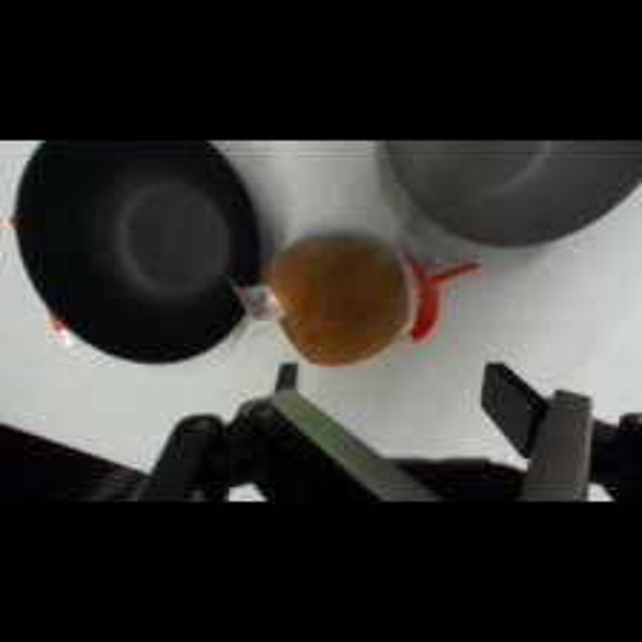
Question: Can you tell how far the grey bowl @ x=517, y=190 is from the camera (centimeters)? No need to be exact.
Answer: about 26 cm

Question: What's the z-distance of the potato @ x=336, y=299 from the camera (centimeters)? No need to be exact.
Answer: about 22 cm

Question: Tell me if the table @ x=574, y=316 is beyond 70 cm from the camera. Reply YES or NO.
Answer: NO

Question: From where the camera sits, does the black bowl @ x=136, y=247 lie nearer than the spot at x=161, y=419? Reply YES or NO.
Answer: YES

